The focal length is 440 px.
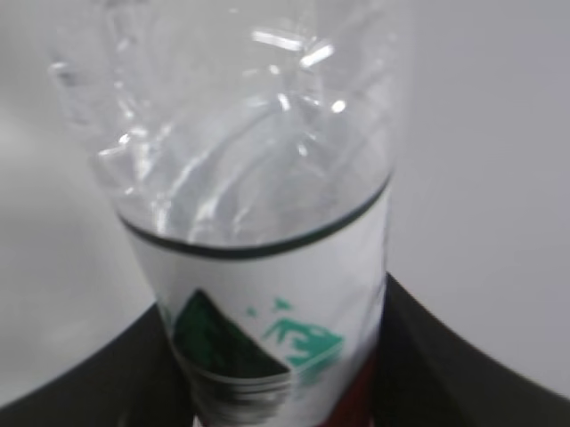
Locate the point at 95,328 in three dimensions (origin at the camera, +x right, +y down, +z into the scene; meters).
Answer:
(-0.124, 0.085, 0.285)

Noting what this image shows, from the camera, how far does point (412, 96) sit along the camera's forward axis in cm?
33.8

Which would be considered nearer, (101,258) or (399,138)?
(101,258)

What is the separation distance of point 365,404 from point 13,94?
22.6 centimetres

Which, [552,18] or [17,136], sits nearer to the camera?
[17,136]

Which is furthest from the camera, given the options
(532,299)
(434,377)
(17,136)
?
(532,299)

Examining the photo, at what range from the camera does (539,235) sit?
0.951ft

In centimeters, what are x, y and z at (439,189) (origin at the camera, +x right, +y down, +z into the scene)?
(11.1, -0.6, 31.9)

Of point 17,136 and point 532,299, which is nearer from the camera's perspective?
point 17,136

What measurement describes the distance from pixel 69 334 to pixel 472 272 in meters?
0.262

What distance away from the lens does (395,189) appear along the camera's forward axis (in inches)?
12.97

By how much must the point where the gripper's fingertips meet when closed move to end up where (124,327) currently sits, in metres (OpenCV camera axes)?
(-0.113, 0.066, 0.187)

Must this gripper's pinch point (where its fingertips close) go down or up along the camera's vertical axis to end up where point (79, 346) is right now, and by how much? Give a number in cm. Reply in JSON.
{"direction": "down", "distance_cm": 6.7}

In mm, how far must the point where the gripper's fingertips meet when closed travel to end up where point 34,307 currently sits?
187

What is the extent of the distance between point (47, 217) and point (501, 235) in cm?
28.5

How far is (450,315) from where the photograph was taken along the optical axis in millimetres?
301

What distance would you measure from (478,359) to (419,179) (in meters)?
0.264

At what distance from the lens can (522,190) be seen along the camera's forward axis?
0.298 m

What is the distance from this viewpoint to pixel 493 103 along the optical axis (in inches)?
12.41

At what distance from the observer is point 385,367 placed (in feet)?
0.291

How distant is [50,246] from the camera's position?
0.250 meters

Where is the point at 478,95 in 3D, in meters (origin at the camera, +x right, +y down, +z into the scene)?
(0.139, -0.074, 0.320)

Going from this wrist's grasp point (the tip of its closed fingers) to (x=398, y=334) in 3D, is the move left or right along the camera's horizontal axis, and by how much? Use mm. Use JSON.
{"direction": "right", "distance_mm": 22}

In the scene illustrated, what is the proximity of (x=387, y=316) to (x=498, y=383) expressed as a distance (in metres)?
0.026

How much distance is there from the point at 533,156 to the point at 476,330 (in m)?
0.124

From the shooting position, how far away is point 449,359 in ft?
0.241

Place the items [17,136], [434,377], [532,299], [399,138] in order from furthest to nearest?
1. [399,138]
2. [532,299]
3. [17,136]
4. [434,377]
